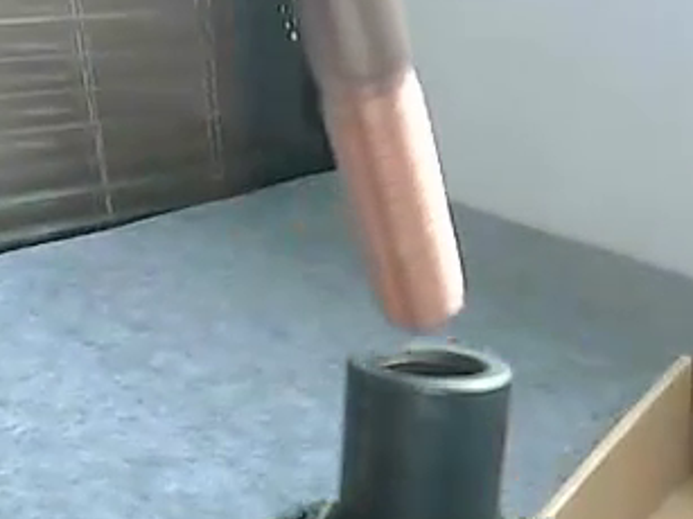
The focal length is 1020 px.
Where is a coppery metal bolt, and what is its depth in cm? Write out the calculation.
Location: (369, 91)
Endpoints: (313, 69), (408, 49)
Apparent size = sqrt((408 - 313)^2 + (69 - 49)^2) = 97 px
Actual size ≈ 1.0 cm
Distance from the camera = focal length * actual size / apparent size = 1020 * 1.0 / 97 = 10.5 cm
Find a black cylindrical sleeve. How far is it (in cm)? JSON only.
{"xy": [427, 474], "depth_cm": 10.4}
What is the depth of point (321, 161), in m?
0.812
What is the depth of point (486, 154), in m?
0.683
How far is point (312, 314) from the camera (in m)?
0.557
